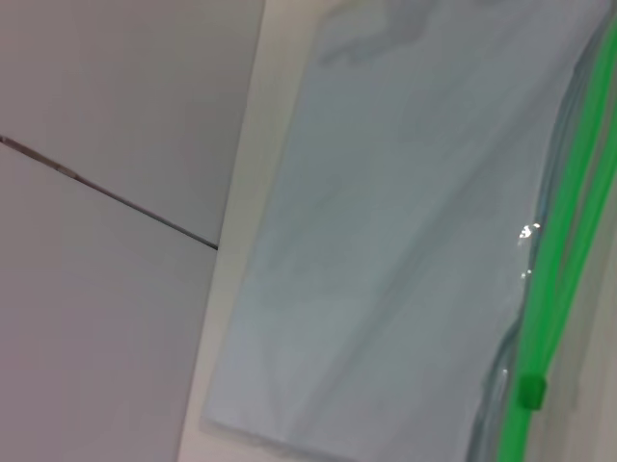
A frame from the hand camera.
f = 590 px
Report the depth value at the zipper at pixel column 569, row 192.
I'd estimate 28.0 cm.

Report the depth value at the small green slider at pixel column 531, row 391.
I'd estimate 25.7 cm.

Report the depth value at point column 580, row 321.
I'd estimate 25.4 cm.

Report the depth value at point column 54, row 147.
I'd estimate 36.7 cm.

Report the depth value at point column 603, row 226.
I'd estimate 26.3 cm.

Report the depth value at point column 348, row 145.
I'd estimate 40.3 cm.

